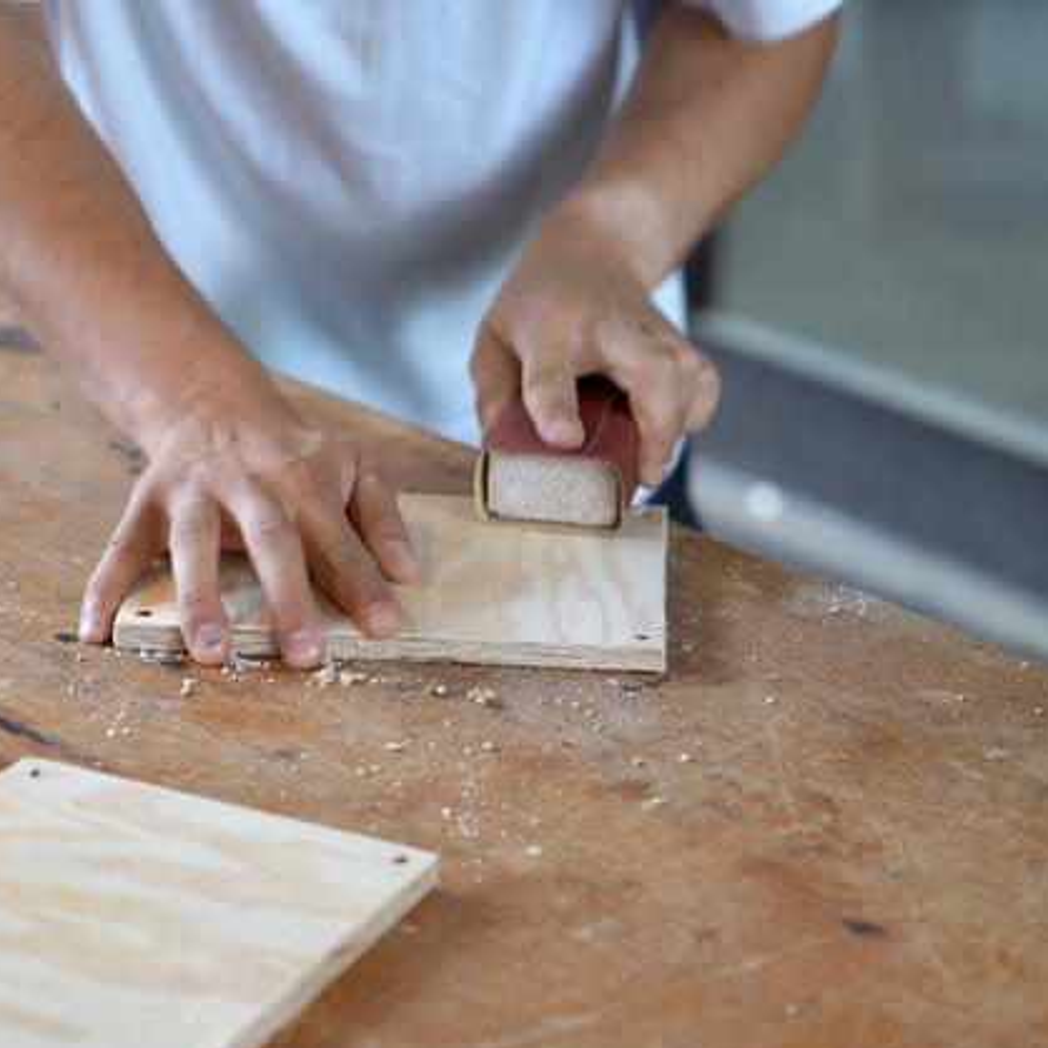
> Report the depth value at the plywood square located at x=472, y=595. Tell me briefly.
Depth: 1.28 meters.
> please estimate depth for the sanding block
Tell me briefly.
1.34 meters from the camera.
> The surface at x=966, y=718 is less than 0.7 meters from camera, true? Return a boolean.
false
> Find the distance between the surface at x=432, y=567 and the camera. Tell me briefly.
Roughly 1.31 meters from the viewpoint.
> distance from camera to the surface at x=236, y=515? Tell me briefly.
Close to 1.28 meters.
> camera to the surface at x=8, y=750 distance pls
Tell me briefly.
About 1.17 meters from the camera.
